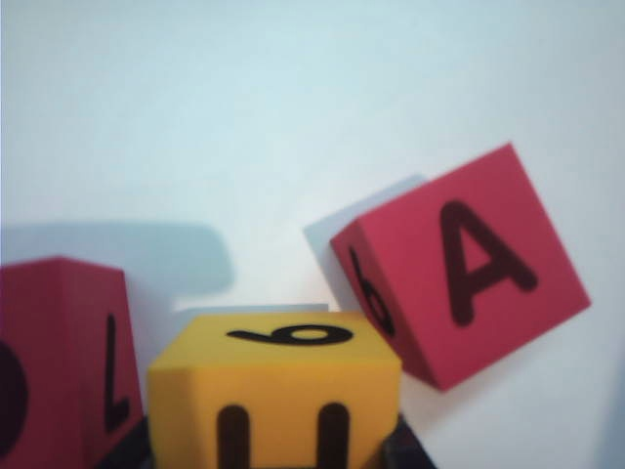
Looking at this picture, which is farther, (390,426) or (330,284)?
(330,284)

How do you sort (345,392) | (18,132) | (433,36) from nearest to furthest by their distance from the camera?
(345,392) → (18,132) → (433,36)

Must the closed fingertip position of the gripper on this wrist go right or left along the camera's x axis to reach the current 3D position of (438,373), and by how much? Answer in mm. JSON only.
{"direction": "right", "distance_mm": 40}

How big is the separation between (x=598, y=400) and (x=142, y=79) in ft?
0.696

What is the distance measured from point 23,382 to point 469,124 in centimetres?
17.0

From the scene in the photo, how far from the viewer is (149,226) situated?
158 millimetres

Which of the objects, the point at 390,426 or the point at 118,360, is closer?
the point at 390,426

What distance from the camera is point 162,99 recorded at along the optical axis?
16.5 cm

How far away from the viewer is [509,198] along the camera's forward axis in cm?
12.3

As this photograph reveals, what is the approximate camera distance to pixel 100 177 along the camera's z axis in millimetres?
158

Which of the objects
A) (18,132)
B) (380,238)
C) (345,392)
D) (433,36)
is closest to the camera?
(345,392)

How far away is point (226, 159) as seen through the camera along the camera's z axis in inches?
6.49

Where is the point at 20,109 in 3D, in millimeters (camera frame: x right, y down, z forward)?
(-106, -45, 157)

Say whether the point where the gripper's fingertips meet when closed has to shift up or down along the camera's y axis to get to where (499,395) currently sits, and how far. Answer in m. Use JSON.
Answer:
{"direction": "down", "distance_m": 0.022}

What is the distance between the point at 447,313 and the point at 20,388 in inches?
4.09

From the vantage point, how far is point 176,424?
0.272 ft

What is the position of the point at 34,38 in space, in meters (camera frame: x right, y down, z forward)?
(-0.104, -0.072, 0.161)

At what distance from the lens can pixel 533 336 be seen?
0.119 m

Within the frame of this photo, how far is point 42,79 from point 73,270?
0.089m

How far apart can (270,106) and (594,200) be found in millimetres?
137

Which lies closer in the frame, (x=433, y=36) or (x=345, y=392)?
(x=345, y=392)

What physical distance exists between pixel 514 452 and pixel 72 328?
15.5 cm

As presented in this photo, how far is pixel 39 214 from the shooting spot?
0.504ft

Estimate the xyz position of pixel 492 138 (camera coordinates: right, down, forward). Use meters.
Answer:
(0.070, -0.040, 0.181)

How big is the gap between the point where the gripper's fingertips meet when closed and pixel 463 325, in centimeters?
5.3

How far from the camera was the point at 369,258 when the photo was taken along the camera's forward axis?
0.122 metres

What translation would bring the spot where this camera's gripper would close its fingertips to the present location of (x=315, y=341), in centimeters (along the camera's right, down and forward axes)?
(0.8, -1.4, 0.3)
